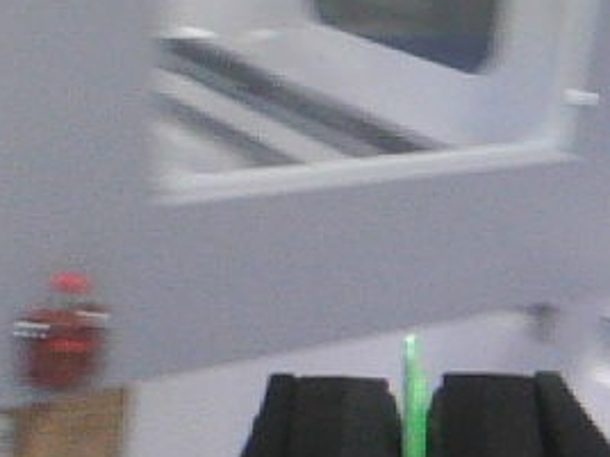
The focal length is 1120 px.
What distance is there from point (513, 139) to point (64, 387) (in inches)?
10.49

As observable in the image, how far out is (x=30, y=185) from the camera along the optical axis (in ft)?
1.470

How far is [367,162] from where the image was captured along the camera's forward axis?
0.549 meters

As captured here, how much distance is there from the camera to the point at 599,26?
60.0 centimetres

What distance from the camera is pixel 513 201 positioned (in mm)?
595

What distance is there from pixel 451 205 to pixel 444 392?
47.2 cm

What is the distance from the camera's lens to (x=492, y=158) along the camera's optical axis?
1.934 ft

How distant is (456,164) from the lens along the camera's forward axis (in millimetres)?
585

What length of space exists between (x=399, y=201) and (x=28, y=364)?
193mm

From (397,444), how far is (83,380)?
38.5 centimetres

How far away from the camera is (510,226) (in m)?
0.601

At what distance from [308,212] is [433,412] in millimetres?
414

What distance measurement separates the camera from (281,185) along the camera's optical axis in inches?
20.08

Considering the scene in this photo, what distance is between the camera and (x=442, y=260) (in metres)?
0.585

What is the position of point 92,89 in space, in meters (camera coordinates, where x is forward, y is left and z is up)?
(0.447, 0.082, 0.055)

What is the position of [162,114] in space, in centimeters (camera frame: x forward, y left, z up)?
(46.9, 5.8, 4.7)

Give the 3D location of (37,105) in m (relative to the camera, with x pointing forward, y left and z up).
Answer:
(0.439, 0.101, 0.047)

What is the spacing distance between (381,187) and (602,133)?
14.4 cm
